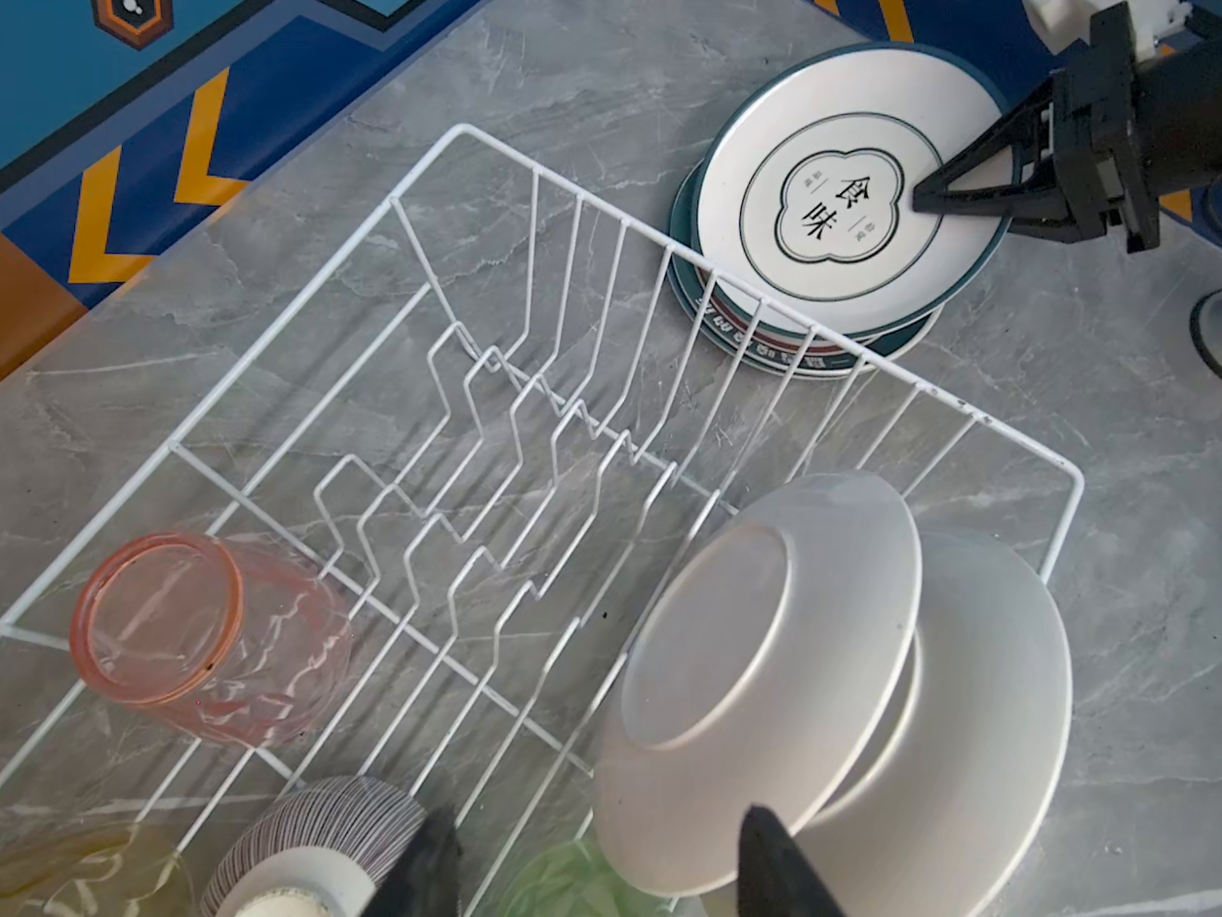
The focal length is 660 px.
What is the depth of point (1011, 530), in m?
0.387
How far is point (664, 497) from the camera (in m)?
0.389
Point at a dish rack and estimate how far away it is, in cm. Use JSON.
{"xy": [484, 429], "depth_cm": 40.0}
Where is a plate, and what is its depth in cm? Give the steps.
Location: (770, 649)
Opposite edges: (638, 886), (874, 475)
Apparent size = sqrt((874 - 638)**2 + (886 - 475)**2) = 474 px
Actual size ~ 16.7 cm
Depth = focal length * actual size / apparent size = 660 * 16.7 / 474 = 23.3 cm
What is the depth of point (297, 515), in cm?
38.1
